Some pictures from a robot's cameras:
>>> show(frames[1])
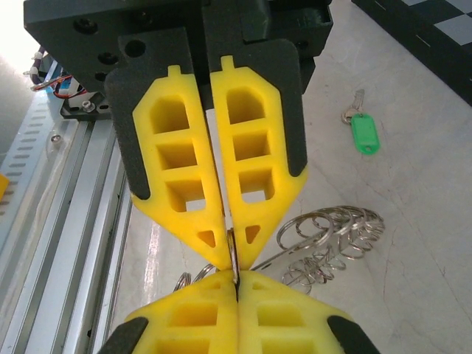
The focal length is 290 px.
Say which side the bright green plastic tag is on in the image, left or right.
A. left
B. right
B
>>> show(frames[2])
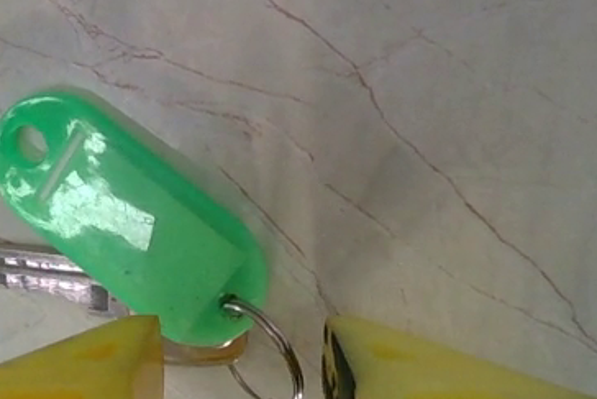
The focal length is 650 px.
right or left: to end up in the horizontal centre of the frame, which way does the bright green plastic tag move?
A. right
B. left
A
